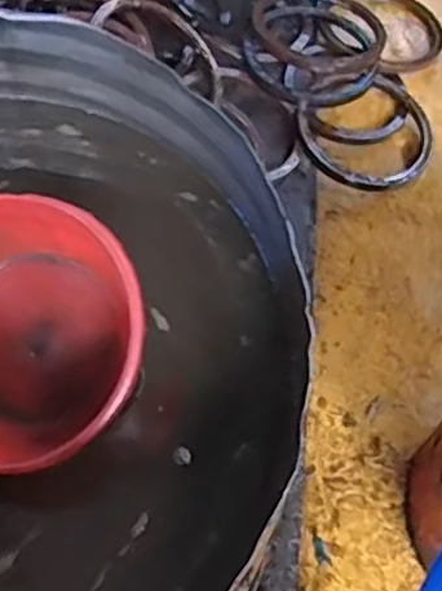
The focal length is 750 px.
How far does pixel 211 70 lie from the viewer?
1035 millimetres

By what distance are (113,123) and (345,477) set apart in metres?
0.452

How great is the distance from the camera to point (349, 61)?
3.616 feet

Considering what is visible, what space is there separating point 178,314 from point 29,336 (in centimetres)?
11.7

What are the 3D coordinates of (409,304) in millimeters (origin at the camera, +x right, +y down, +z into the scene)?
(236, 13, 955)

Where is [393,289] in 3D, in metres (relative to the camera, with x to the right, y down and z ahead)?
(0.219, -0.006, 0.968)

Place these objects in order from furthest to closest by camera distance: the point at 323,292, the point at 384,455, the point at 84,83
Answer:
1. the point at 323,292
2. the point at 384,455
3. the point at 84,83

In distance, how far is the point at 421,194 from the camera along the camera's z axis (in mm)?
1046

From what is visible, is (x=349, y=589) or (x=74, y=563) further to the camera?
(x=349, y=589)

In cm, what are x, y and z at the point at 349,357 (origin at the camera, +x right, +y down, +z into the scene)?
(15.6, 7.7, 91.7)

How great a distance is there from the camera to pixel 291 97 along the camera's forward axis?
106.1 centimetres

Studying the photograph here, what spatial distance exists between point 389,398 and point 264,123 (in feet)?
1.421

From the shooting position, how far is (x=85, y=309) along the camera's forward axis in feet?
1.813

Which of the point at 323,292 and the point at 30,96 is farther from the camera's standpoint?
the point at 323,292

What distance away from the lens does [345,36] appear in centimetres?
117.2

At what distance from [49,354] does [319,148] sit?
2.013ft

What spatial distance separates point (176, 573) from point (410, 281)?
0.598 meters

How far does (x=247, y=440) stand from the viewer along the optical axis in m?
0.521

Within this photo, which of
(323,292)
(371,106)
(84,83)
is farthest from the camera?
(371,106)

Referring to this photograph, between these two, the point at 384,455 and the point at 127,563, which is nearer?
the point at 127,563

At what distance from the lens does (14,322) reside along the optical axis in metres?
0.555

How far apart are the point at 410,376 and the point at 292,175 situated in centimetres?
31.3

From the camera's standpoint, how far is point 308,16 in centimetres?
117.3
